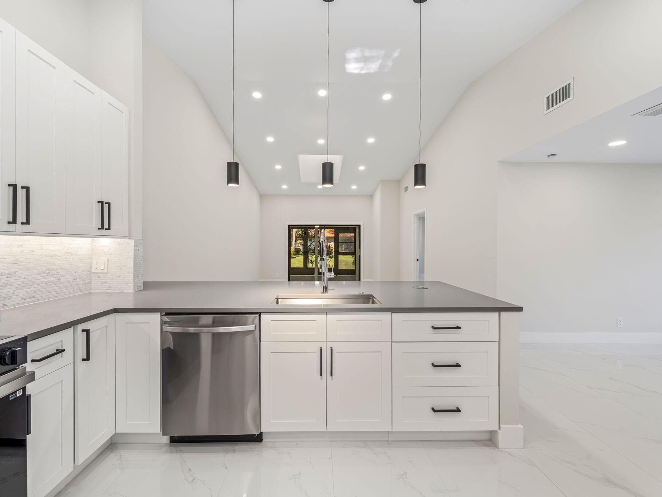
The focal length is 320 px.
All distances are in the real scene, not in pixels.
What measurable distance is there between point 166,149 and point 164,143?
63mm

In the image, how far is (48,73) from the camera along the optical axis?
1644mm

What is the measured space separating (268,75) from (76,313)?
3.66 metres

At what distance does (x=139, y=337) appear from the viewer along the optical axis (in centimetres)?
187

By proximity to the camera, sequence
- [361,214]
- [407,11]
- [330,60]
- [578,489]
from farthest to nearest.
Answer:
[361,214] > [330,60] > [407,11] > [578,489]

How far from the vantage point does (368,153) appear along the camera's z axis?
267 inches

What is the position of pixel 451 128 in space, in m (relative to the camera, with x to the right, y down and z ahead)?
(1.99, -1.97, 5.29)

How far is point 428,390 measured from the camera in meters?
1.98

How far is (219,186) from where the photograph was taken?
5226mm

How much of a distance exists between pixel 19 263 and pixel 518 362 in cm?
305

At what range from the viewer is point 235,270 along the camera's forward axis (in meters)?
6.24

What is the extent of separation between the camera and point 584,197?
13.6ft

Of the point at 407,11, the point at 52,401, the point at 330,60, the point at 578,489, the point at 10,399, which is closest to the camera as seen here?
the point at 10,399

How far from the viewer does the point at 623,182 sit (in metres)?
4.18

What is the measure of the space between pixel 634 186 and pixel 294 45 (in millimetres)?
4603

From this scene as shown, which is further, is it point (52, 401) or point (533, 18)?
point (533, 18)

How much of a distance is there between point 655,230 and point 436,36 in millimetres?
3771

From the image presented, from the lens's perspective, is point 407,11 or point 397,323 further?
point 407,11

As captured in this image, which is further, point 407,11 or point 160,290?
point 407,11

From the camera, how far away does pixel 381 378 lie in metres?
1.97

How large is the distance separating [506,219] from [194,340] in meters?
3.81

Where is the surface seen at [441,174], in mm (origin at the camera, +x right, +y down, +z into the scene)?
(1944, -1307, 5683)

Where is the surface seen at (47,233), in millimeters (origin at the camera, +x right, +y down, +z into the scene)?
(-1485, -76, 1650)
